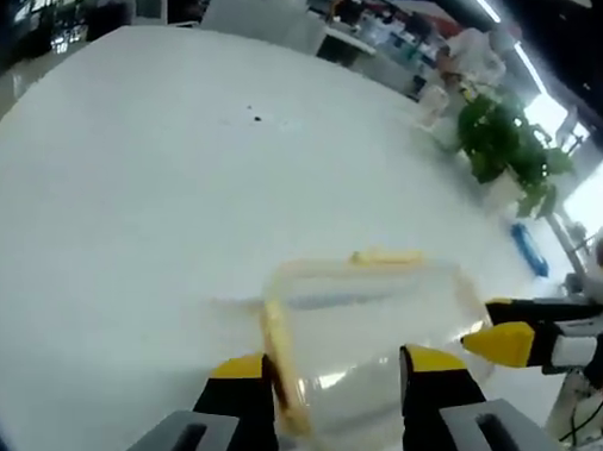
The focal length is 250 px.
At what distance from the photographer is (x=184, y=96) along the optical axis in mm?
315

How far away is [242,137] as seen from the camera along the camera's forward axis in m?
0.301

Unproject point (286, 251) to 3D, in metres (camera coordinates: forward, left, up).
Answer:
(0.221, 0.013, -0.023)

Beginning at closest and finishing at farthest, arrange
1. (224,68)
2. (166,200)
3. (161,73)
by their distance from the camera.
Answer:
(166,200) < (161,73) < (224,68)

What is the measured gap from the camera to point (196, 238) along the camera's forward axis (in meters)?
0.195

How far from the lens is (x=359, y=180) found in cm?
33.9

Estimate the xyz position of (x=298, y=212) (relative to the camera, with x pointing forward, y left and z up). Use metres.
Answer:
(0.256, 0.003, 0.013)

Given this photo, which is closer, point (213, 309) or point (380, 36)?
point (213, 309)

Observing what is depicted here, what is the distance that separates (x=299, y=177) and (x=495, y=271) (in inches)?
14.79

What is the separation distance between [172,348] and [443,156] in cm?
73.0

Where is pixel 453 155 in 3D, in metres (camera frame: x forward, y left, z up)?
(0.675, -0.473, 0.231)

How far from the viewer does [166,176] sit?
22.0 centimetres

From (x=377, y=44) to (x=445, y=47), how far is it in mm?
3074

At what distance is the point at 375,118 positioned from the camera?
0.548m

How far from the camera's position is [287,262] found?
8.38 inches

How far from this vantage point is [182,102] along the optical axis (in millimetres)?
304

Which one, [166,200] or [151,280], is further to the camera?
[166,200]

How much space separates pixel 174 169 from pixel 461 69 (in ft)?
4.919

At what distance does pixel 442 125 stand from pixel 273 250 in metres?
0.706

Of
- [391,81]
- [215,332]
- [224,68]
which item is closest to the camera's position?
[215,332]

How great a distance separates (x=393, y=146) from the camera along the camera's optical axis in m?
0.475

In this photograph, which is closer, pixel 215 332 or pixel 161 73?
pixel 215 332

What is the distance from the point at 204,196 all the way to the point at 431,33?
16.625 feet
